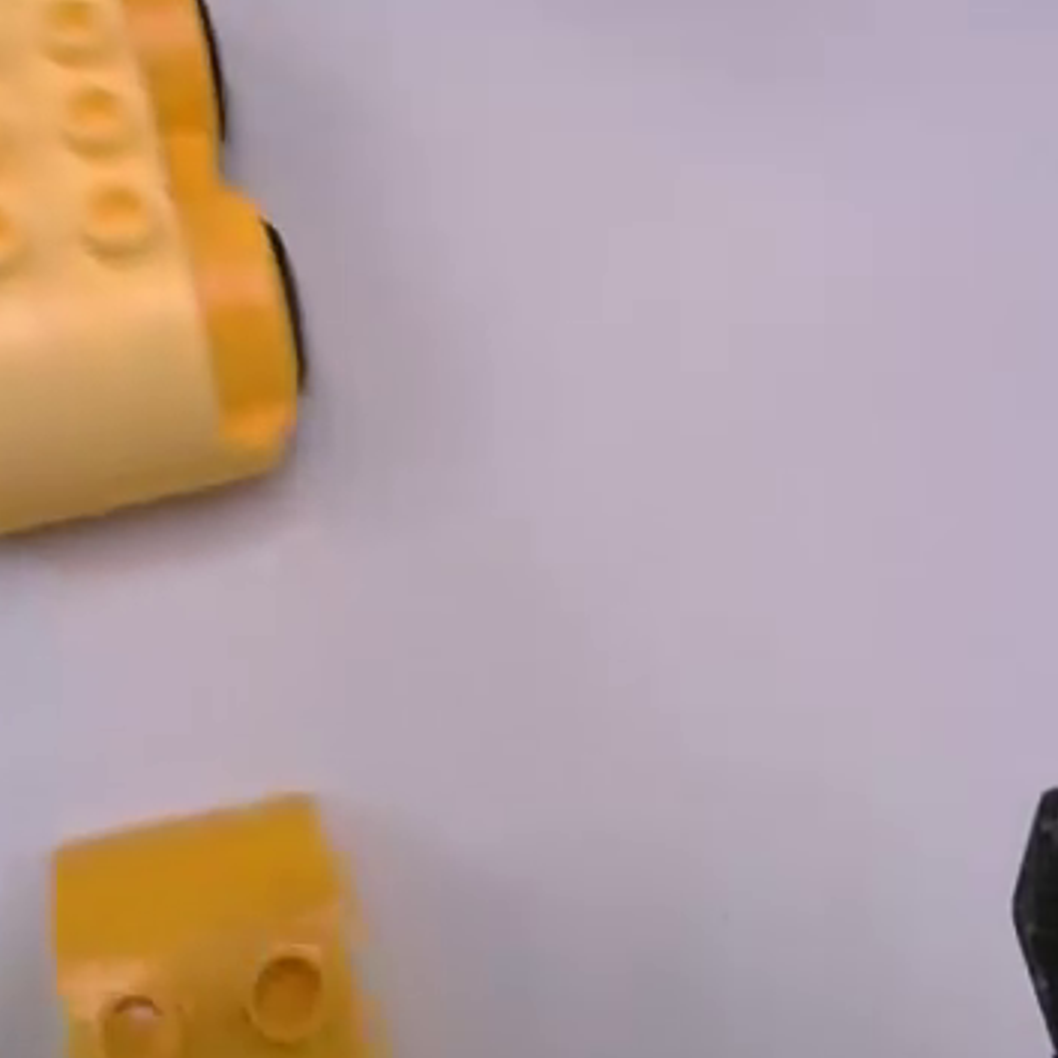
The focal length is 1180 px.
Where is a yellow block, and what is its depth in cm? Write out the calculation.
Position in the image: (205, 930)
Opposite edges: (62, 995), (351, 966)
Span in pixels = √((351 − 62)² + (995 − 966)²) = 290 px
Physical span ≈ 3.0 cm
Distance = focal length × physical span / span in pixels = 1180 × 3.0 / 290 = 12.2 cm
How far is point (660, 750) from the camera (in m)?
0.168
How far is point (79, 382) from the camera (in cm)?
14.1
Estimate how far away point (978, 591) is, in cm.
18.8
